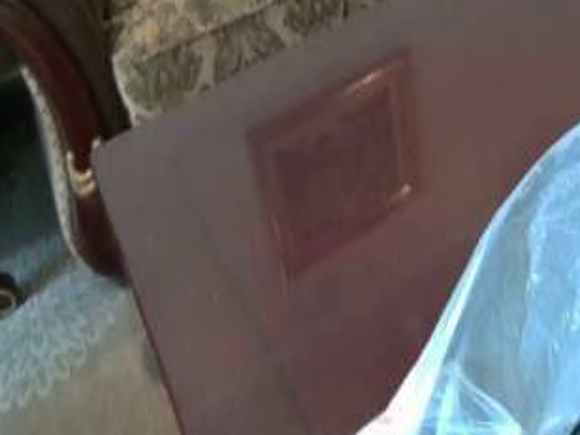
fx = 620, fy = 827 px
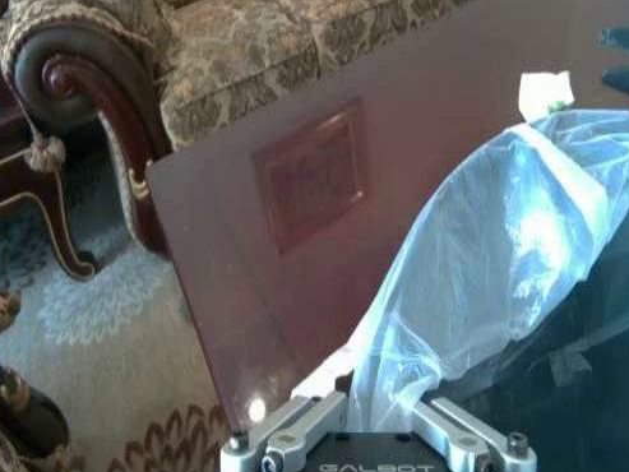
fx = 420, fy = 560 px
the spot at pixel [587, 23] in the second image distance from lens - 1.02m
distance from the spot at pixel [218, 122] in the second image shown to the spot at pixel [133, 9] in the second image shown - 0.35m
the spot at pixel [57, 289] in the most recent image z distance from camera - 1.55m
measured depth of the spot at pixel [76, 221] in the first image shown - 1.48m
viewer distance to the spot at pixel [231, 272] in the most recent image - 0.71m
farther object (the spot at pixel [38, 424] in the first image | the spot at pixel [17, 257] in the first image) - the spot at pixel [17, 257] in the first image
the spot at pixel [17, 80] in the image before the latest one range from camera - 1.35m
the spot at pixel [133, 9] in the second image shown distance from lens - 1.30m
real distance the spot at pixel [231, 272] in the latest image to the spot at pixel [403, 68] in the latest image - 0.60m
